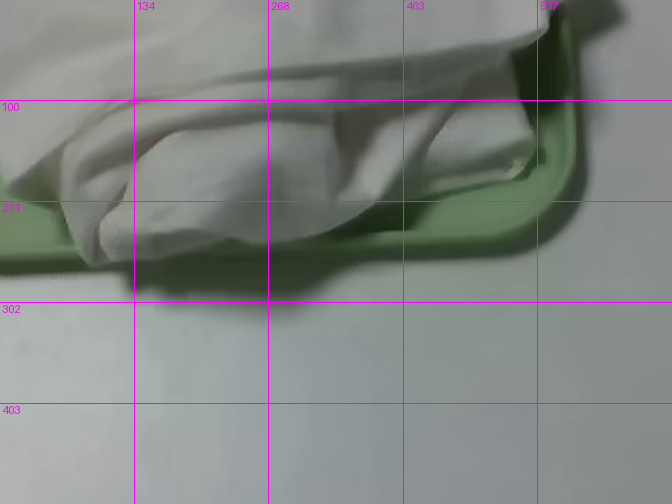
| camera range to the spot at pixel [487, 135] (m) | 0.436 |
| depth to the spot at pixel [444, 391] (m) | 0.423 |
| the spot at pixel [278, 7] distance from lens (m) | 0.400 |
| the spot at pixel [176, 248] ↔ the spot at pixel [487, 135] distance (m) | 0.111 |
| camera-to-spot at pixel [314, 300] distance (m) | 0.434 |
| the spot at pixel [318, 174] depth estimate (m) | 0.411 |
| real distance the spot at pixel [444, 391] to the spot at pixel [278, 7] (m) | 0.134 |
